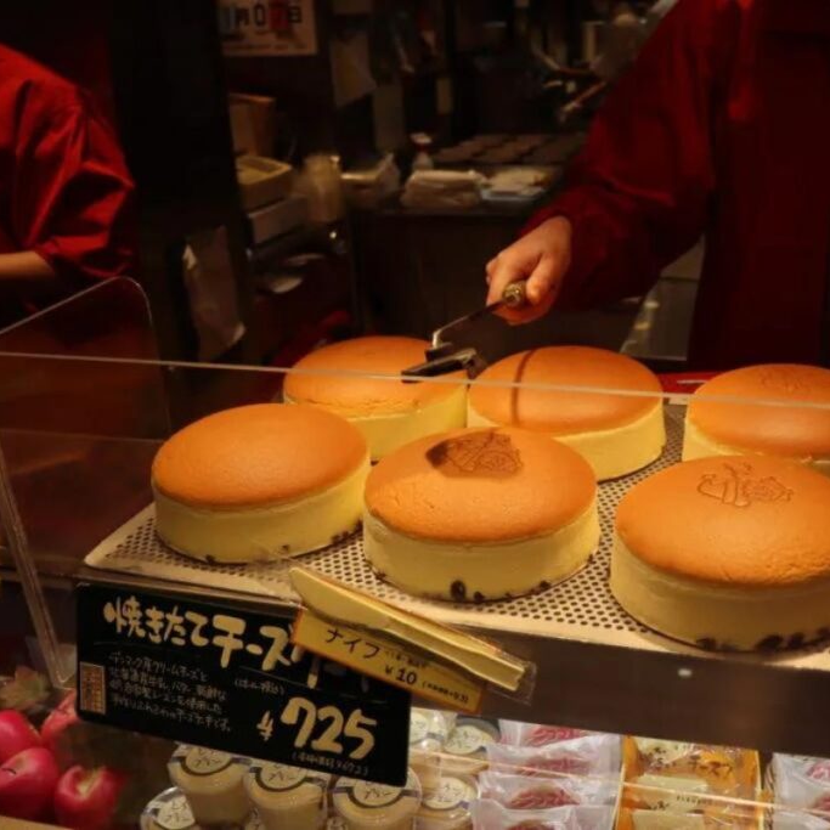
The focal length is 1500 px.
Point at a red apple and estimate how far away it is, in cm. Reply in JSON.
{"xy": [58, 728], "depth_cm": 136.3}
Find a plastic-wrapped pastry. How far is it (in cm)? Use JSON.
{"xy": [546, 790], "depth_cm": 129.2}
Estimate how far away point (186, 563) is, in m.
1.156
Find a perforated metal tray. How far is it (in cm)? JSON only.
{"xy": [564, 600], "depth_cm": 110.4}
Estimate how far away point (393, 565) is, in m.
1.121
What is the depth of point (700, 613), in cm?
103.9
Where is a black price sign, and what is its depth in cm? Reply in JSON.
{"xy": [233, 684], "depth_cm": 107.0}
